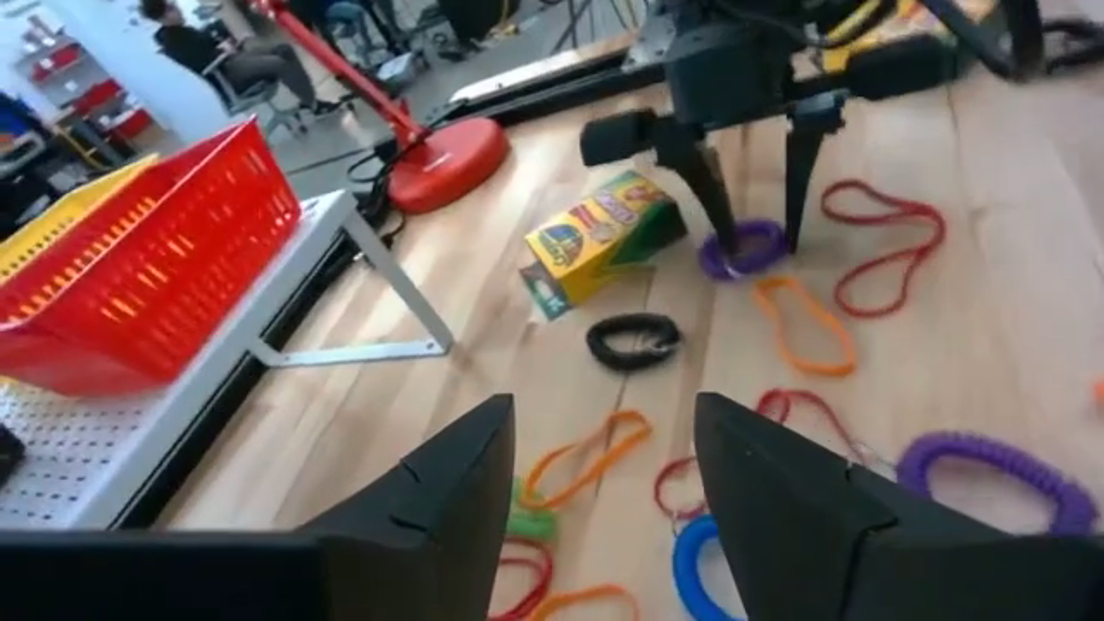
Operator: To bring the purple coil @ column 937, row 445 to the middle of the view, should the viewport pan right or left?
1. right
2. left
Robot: 1
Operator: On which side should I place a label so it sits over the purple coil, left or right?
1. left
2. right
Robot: 2
